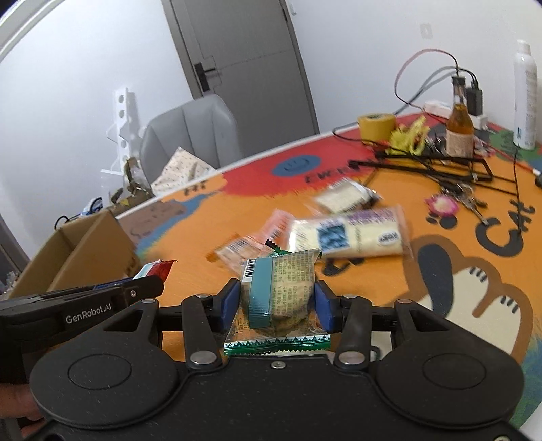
From the lens, the brown bottle at (459, 129) is about 316 millimeters away.
The breadth of the large pale bread pack at (352, 234) is about 45 millimeters.
From the camera's viewpoint, the closer of the large pale bread pack at (352, 234) and the yellow tape roll at (376, 123) is the large pale bread pack.
